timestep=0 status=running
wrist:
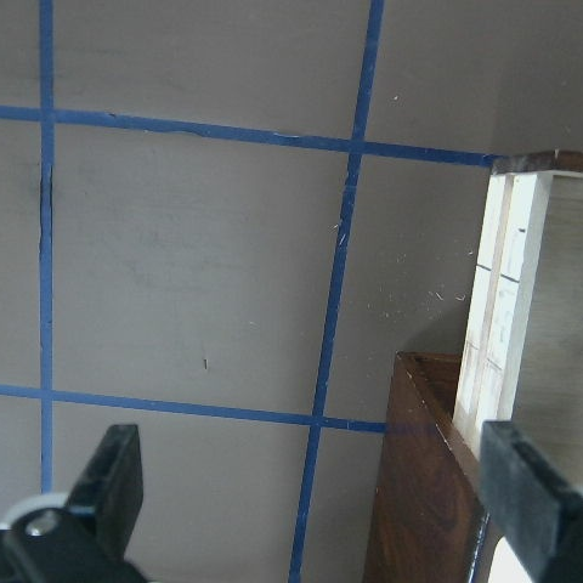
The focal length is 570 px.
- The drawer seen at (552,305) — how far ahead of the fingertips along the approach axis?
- It's 192 mm.
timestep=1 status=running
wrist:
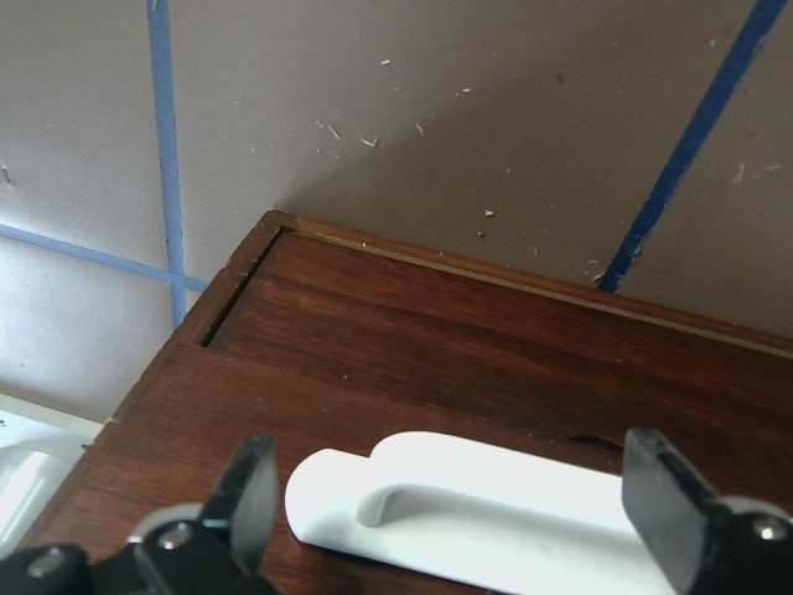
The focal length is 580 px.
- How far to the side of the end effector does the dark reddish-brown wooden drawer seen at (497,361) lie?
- That's 26 mm right.
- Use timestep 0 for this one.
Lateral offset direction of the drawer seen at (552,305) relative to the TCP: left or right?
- Easy: right.
